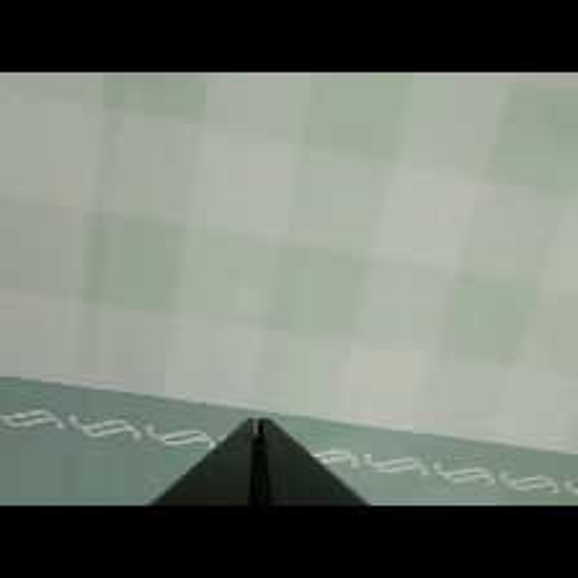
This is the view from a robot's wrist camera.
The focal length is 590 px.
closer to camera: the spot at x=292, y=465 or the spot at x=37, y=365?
spot at x=292, y=465

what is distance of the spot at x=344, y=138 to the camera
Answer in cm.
25.4

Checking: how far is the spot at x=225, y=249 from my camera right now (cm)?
26.5

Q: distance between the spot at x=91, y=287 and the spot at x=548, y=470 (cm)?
25.6

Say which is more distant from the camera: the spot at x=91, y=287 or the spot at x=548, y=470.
spot at x=548, y=470

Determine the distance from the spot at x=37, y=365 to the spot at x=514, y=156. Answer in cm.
23.5

